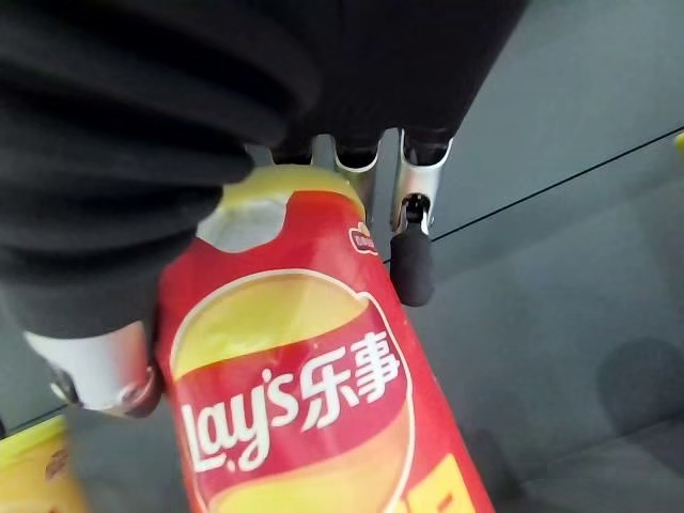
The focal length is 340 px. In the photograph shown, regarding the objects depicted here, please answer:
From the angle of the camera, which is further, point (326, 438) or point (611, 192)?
point (611, 192)

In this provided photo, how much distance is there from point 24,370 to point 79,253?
1.477 feet

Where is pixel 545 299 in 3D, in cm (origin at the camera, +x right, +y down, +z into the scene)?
(19.9, 2.5, 30.5)

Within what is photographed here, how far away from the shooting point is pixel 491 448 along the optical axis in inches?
12.09

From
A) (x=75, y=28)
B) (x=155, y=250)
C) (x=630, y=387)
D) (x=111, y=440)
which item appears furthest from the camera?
(x=111, y=440)

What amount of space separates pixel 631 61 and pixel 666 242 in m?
0.164

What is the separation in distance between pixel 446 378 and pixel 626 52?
1.101 feet

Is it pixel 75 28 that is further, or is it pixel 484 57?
pixel 484 57

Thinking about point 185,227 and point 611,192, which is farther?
point 611,192

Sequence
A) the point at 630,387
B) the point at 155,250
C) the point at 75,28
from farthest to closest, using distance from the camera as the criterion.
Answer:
the point at 630,387
the point at 155,250
the point at 75,28

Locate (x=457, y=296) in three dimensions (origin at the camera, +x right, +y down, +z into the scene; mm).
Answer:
(125, 23, 315)

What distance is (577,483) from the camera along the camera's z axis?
25.9cm

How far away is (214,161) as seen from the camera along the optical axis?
6.1 cm

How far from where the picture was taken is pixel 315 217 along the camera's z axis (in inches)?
3.52

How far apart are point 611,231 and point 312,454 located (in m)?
0.349

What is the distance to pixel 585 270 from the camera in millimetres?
301

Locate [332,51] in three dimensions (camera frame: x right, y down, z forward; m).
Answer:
(0.002, -0.039, 0.061)

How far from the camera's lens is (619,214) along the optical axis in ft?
0.977

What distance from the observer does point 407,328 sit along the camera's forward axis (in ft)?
0.309

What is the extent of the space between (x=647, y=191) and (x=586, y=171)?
5.4 centimetres

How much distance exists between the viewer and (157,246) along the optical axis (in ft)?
0.212

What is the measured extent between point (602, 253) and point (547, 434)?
0.549 ft

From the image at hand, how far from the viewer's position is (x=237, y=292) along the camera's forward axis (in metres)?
0.082
